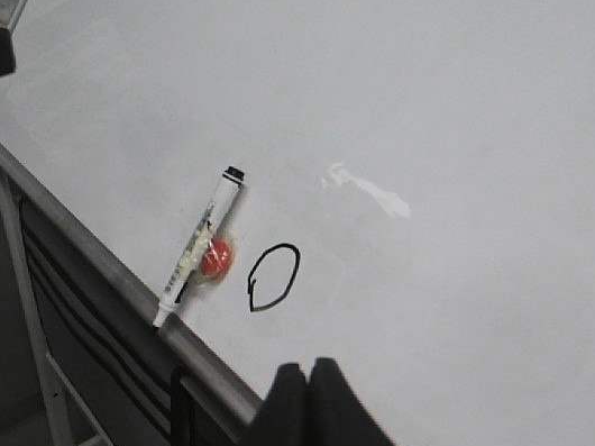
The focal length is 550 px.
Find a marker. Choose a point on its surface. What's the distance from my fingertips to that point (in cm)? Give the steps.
Where the fingertips would meet: pixel (313, 402), depth ≈ 11.7 cm
Marker: pixel (227, 191), depth ≈ 38.9 cm
Forward = object depth - fingertip depth = 38.9 - 11.7 = 27.2 cm
Right of the fingertips ≈ -5.9 cm
Down from the fingertips ≈ -7.6 cm
Distance = √(forward² + right² + down²) = √(27.2² + (-5.9)² + (-7.6)²) = 28.9 cm
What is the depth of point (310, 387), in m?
0.099
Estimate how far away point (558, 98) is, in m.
0.291
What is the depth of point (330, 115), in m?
0.376
